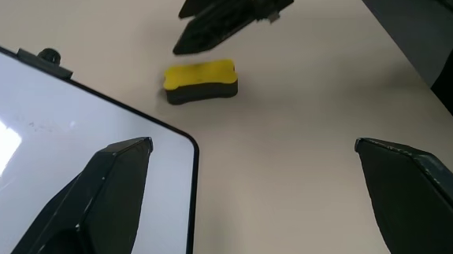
What length does the eraser have? Tell me briefly. In the real world, the longest dimension of the eraser is about 67 millimeters.
